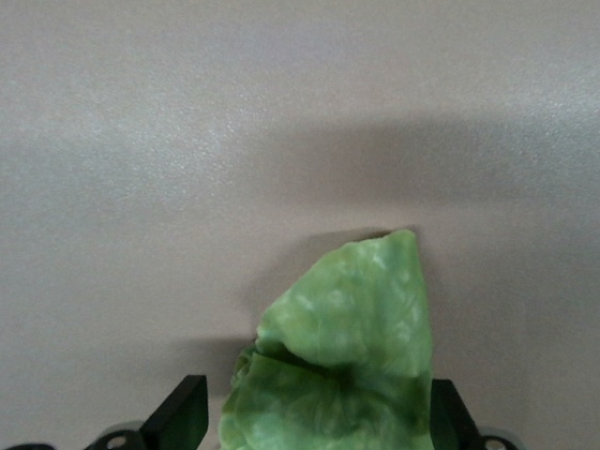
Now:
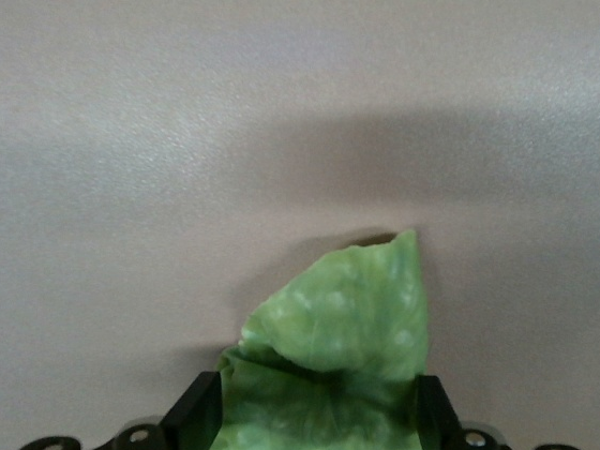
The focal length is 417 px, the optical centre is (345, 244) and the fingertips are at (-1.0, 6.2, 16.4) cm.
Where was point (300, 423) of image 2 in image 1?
[311, 414]
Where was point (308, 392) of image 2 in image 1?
[320, 385]
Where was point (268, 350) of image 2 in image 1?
[280, 347]
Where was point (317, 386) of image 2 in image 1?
[328, 380]
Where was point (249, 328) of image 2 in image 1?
[263, 327]
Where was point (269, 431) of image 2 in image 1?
[282, 422]
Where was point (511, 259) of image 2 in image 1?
[516, 263]
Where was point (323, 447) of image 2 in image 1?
[333, 440]
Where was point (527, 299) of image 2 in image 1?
[531, 301]
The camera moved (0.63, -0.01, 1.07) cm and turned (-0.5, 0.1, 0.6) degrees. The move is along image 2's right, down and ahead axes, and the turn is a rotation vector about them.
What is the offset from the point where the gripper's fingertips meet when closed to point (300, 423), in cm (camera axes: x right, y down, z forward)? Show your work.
Same point in image 1: (311, 414)
Lens distortion: small
With the camera's turn undone = (311, 414) rotated by (0.5, -0.1, -0.6) degrees = (312, 410)
Disparity in y = 410 - 423 = -13 px
Pixels from centre = 410 - 244 = 166 px
Depth = (focal length · move down - pixels from centre · move ahead) / disparity = (417 · (-0.01) - 166 · 1.07) / (-13) = (-4.17 - 177.62) / (-13) = -181.79 / (-13) = 14.0 cm
Right of the camera = (x - centre x) · depth / focal length = (300 - 345) · 14.0 / 417 = -1.5 cm
Down from the camera = (y - centre y) · depth / focal length = (423 - 244) · 14.0 / 417 = 6.0 cm
From the fingertips = (right, down, depth) - fingertips = (-1.5, 6.0, 14.0) - (-1.0, 6.2, 16.4) = (-0.5, -0.2, -2.4) cm
If I closed now, would that point be between the fingertips? yes
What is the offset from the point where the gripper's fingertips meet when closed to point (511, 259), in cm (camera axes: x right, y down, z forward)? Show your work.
Same point in image 1: (516, 263)
Lens distortion: small
With the camera's turn undone = (516, 263) rotated by (0.5, -0.1, -0.6) degrees = (515, 258)
Disparity in x = 515 - 511 = 4 px, too small to triangulate
Depth ≈ 15.8 cm
Right of the camera = (x - centre x) · depth / focal length = (511 - 345) · 15.8 / 417 = 6.3 cm
Down from the camera = (y - centre y) · depth / focal length = (259 - 244) · 15.8 / 417 = 0.6 cm
From the fingertips = (right, down, depth) - fingertips = (6.3, 0.6, 15.8) - (-1.0, 6.2, 16.4) = (7.3, -5.6, -0.6) cm
If I closed now, would that point be between the fingertips? no
